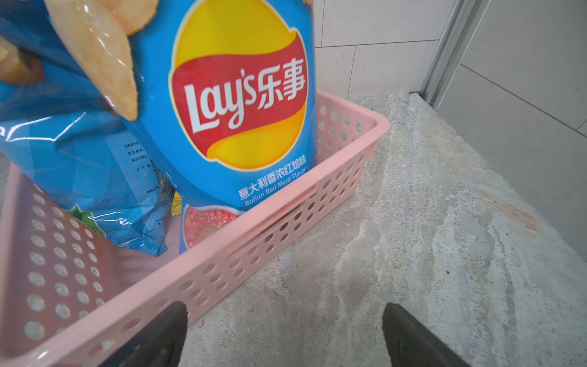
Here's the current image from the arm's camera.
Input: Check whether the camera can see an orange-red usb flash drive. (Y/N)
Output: N
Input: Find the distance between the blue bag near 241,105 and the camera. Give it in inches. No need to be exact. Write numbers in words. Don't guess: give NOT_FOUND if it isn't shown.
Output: four inches
